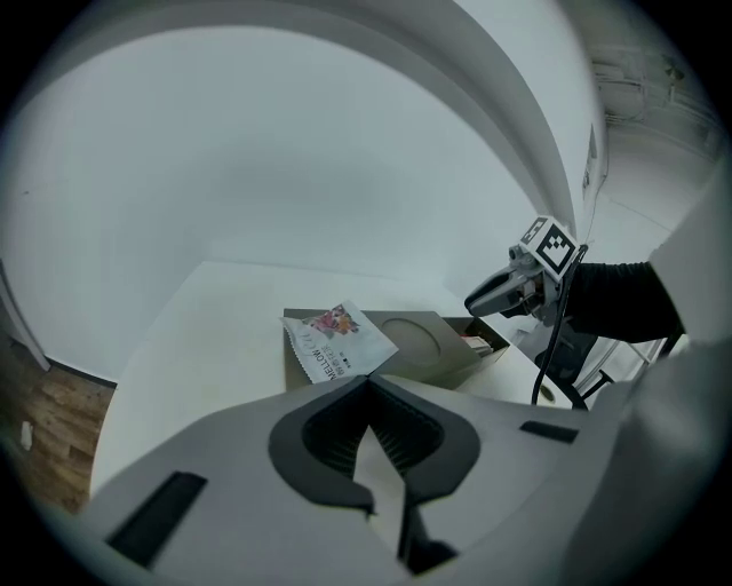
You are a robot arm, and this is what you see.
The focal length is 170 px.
- The point at (x=358, y=322) vs the point at (x=292, y=148), which is nearer the lens?
= point at (x=358, y=322)
- Is the point at (x=279, y=364) nearer the camera than the point at (x=358, y=228) is? Write 1 for yes and 0 for no.
= 1
- What is the direct line distance between the point at (x=416, y=313) and the point at (x=358, y=228), in metres?
= 0.291
- In the actual world, the point at (x=292, y=148) is how far from the point at (x=317, y=317), in metres?
= 0.369
- Give me the depth of the point at (x=416, y=313). In metres, please.
= 0.271
- Distance from the point at (x=279, y=364) to the point at (x=358, y=322), in metres?
= 0.116
- Is it the point at (x=231, y=242) or the point at (x=317, y=317) that's closer to the camera?
= point at (x=317, y=317)
